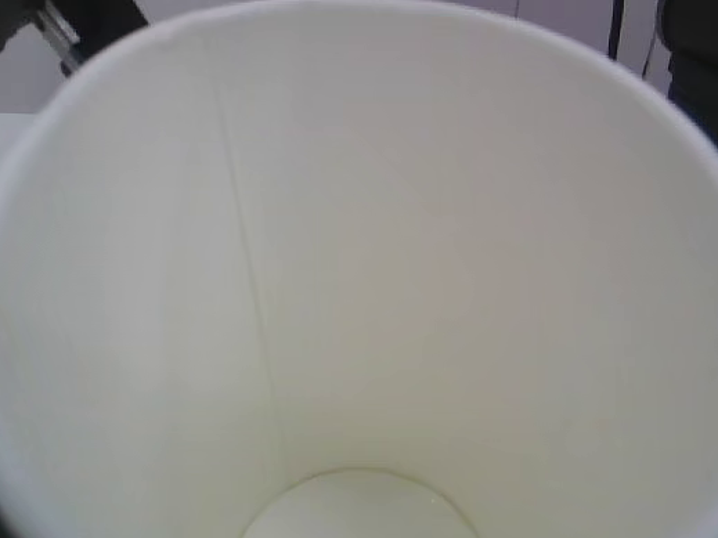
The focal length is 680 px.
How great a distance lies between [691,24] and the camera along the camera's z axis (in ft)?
1.074

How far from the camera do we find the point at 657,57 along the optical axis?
156.3 cm

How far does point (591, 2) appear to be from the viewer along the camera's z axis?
1.494m

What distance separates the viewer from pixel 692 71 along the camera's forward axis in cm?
33.6

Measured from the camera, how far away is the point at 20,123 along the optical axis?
605mm

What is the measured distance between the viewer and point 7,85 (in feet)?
2.357

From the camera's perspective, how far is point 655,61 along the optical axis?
5.154 ft
